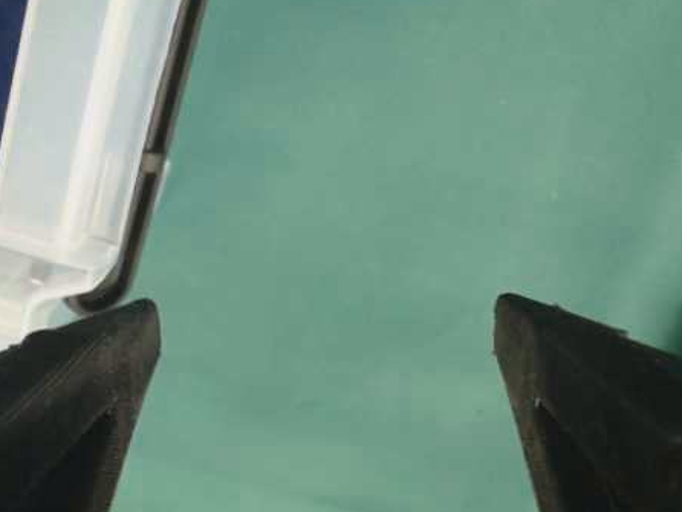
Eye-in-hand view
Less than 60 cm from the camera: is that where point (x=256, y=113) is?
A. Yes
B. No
A
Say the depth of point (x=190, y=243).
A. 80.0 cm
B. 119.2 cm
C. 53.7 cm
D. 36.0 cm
D
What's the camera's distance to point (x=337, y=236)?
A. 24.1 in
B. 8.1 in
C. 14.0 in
C
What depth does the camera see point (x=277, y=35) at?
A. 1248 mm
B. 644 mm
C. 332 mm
C
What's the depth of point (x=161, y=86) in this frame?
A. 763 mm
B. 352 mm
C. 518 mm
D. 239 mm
D
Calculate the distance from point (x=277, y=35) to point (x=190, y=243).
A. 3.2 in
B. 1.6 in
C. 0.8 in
A
